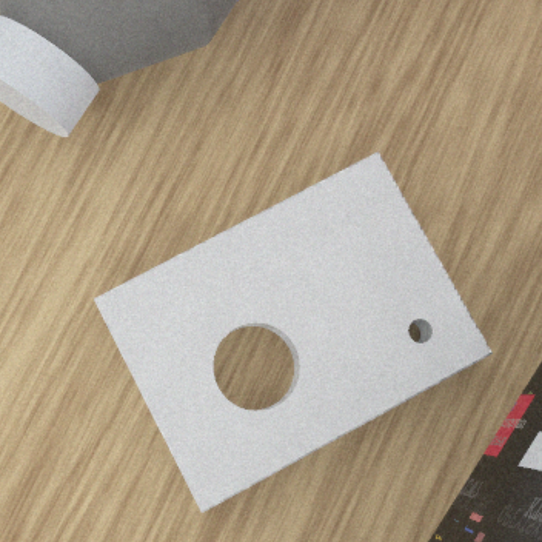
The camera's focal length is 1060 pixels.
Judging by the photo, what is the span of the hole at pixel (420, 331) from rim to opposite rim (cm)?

0.6 centimetres.

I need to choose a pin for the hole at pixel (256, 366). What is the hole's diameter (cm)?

2.1 centimetres.

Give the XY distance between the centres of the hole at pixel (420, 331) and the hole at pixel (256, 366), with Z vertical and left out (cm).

4.1 centimetres.

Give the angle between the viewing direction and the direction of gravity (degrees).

8°.

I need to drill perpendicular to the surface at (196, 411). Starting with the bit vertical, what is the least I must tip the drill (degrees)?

0°.

